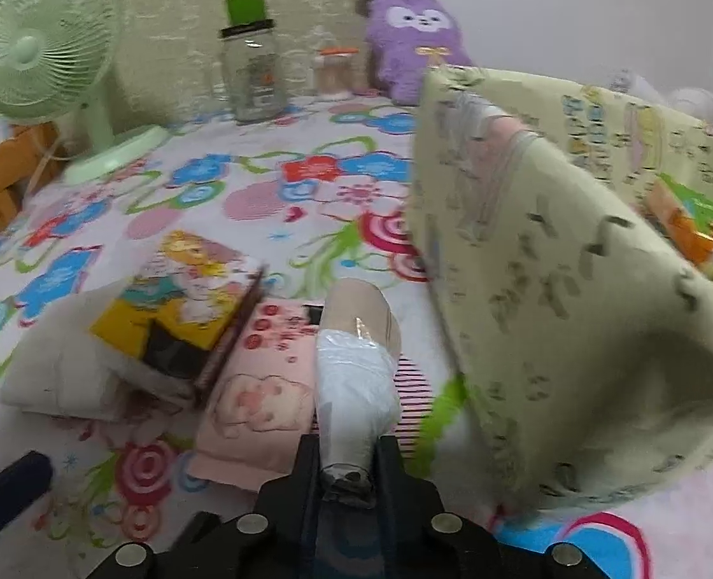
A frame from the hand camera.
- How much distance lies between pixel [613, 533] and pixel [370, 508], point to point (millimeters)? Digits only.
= 86
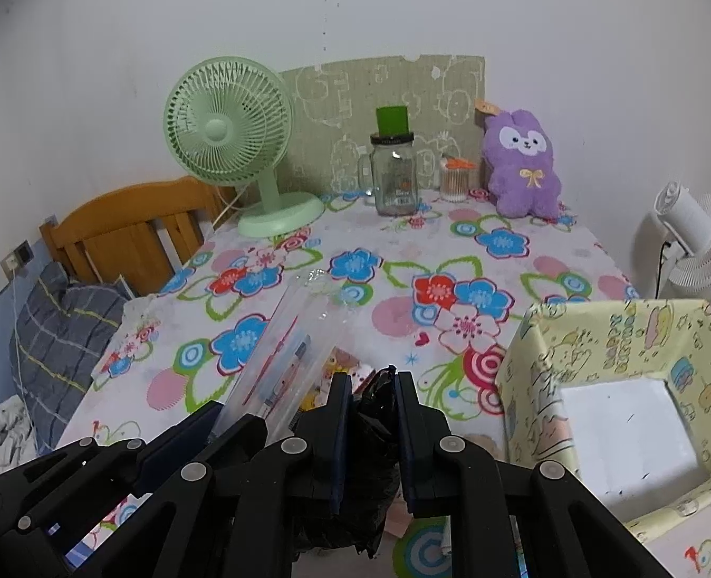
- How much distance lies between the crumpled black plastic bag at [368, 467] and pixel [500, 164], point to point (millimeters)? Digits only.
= 537
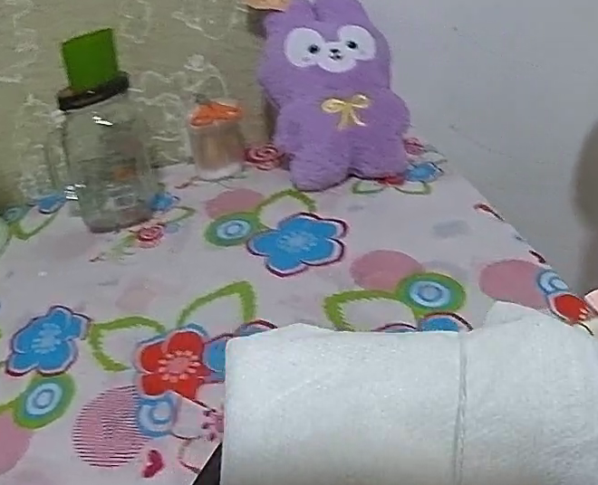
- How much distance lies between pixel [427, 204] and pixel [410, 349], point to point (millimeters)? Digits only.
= 409
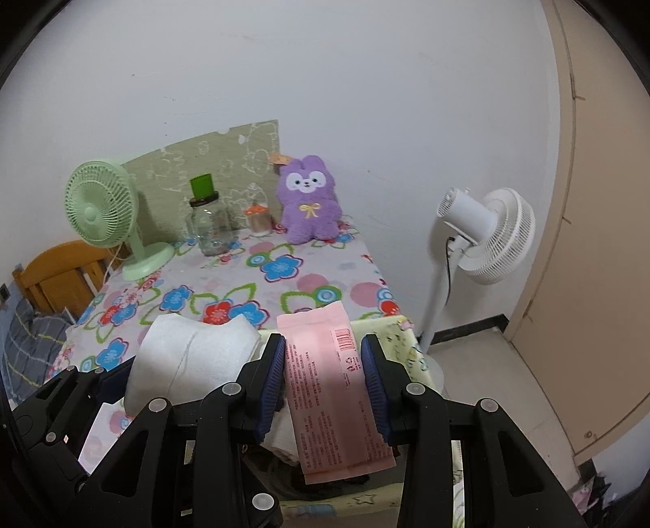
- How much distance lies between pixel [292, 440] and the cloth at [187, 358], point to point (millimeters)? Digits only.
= 75
